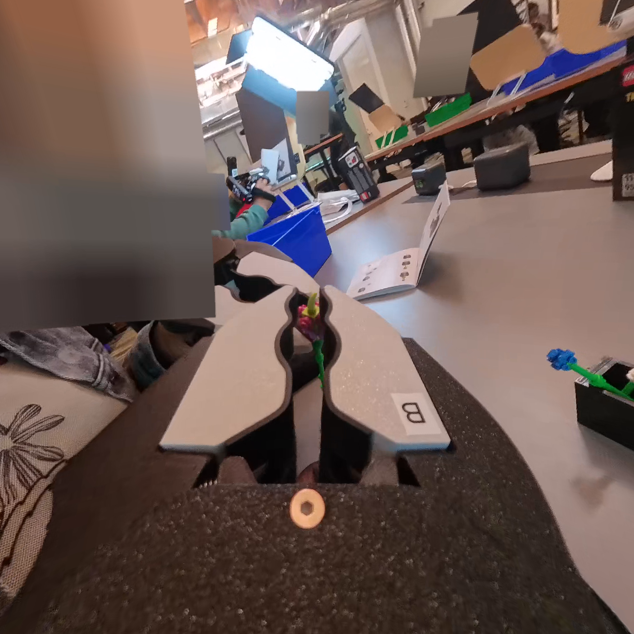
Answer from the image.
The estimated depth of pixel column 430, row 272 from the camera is 37.4 cm.
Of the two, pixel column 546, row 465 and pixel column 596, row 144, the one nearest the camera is pixel column 546, row 465.
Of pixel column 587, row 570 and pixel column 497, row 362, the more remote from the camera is pixel column 497, row 362.
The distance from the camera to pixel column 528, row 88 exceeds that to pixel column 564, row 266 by 126.0 cm.
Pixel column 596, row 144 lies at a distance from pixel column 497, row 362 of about 54.2 cm.
